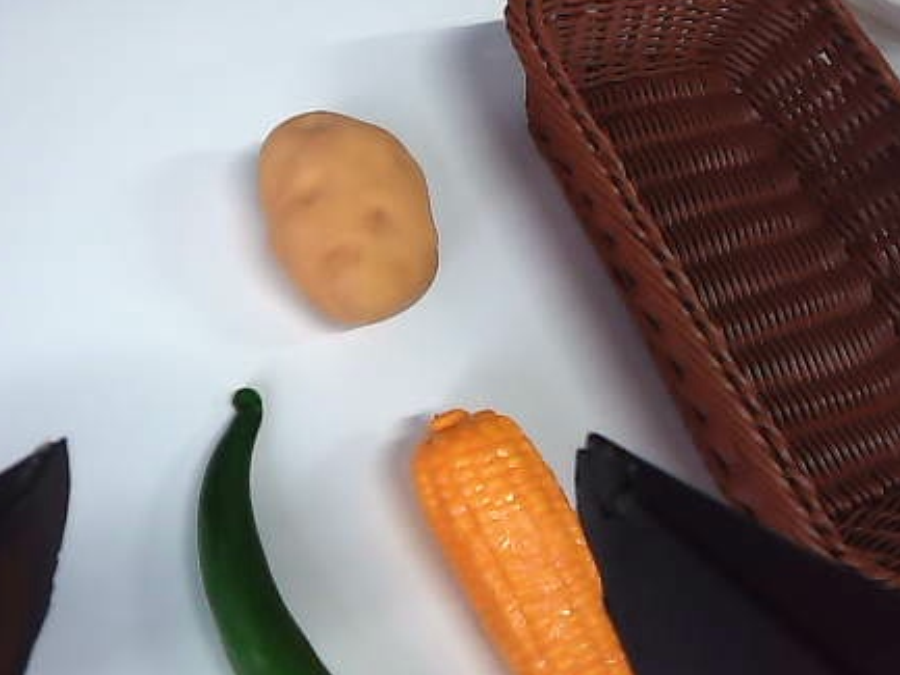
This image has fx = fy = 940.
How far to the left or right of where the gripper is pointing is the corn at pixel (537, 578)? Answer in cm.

Should be 6.8 cm to the right.

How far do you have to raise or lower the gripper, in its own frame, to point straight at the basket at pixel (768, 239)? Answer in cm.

The TCP, moving up or down in the gripper frame to center on the basket at pixel (768, 239), needs to go 6.8 cm down.

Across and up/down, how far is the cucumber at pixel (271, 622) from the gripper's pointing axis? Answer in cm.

Move 1.7 cm to the left and 12.7 cm down.

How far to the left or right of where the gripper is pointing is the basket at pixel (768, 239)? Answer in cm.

Should be 20.9 cm to the right.

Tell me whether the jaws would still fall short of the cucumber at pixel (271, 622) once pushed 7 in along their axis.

no

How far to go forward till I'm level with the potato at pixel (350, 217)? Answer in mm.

Estimated 217 mm.

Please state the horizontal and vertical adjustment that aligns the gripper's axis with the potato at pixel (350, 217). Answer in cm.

To center the potato at pixel (350, 217) on the tool axis, the gripper moves 0.9 cm to the right and 2.8 cm down.

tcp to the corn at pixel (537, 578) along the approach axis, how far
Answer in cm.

Estimated 13.5 cm.

